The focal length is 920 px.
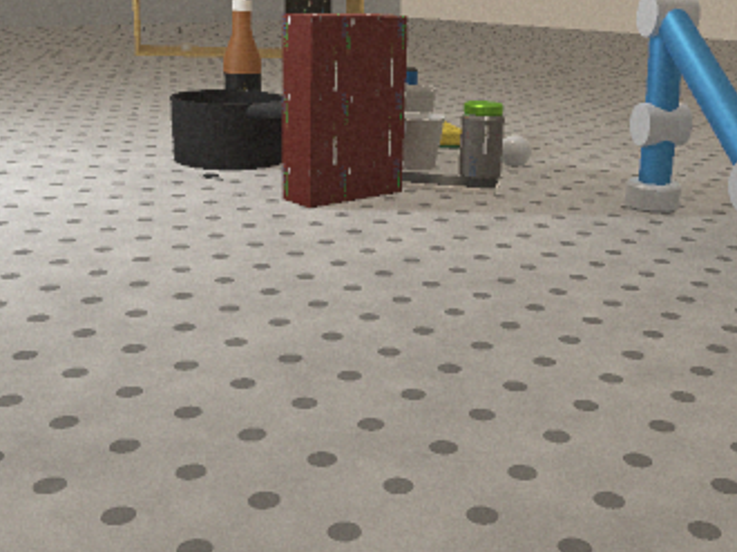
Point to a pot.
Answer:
(226, 128)

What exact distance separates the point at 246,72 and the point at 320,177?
43.9 cm

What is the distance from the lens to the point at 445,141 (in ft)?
5.05

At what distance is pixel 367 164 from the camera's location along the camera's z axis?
117.1 centimetres

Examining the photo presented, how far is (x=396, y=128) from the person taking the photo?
1189 mm

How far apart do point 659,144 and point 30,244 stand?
0.75m

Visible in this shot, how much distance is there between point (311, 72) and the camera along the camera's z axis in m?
1.08

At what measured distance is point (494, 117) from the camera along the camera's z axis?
1.28 meters

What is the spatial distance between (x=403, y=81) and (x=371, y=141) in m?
0.09

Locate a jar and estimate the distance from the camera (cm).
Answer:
[481, 139], 128.1 cm

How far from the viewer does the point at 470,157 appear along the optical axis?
1294 mm

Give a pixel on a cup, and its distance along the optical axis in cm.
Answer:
[420,139], 134.4 cm

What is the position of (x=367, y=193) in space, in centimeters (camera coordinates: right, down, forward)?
(-0.1, -10.8, 118.4)

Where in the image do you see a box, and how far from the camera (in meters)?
(342, 106), 1.120 meters

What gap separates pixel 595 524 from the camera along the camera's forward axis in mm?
493

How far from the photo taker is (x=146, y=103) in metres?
1.92

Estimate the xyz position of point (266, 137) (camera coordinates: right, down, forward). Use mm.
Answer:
(-147, -202, 1334)
